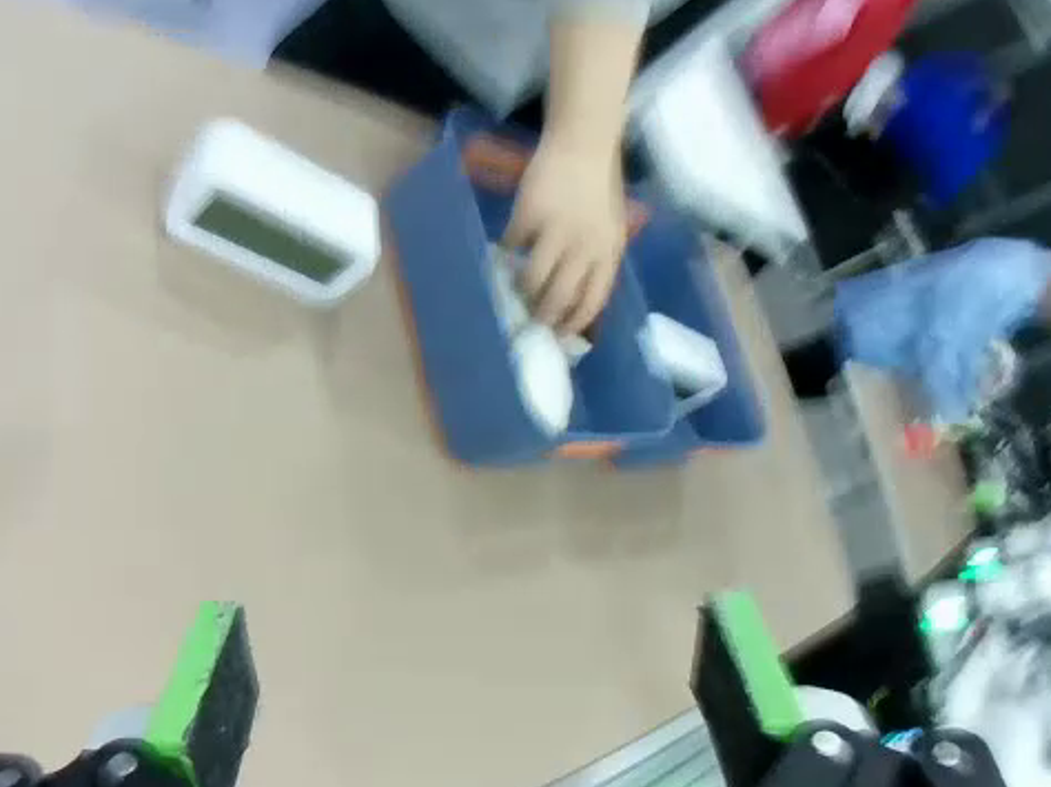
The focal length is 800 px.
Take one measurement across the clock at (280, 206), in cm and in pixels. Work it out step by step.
True size ≈ 8.7 cm
Endpoints: (247, 274), (305, 157)
Size in pixels = √((305 - 247)² + (274 - 157)²) = 131 px
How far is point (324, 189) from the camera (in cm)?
50.6
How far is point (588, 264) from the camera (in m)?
0.571
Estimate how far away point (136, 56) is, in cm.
51.5
